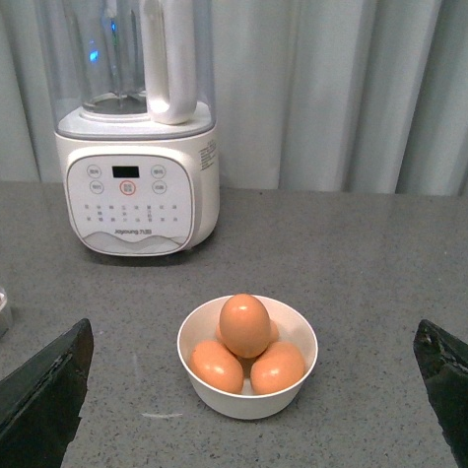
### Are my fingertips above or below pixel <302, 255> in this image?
In the image, the fingertips are below pixel <302, 255>.

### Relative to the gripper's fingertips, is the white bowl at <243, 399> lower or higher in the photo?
The white bowl at <243, 399> is lower in the photo.

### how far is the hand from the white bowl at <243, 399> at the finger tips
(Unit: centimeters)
The white bowl at <243, 399> is 21.7cm away.

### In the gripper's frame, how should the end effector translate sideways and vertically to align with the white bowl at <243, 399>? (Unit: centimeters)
It's 1.4cm to the right and 18.1cm down.

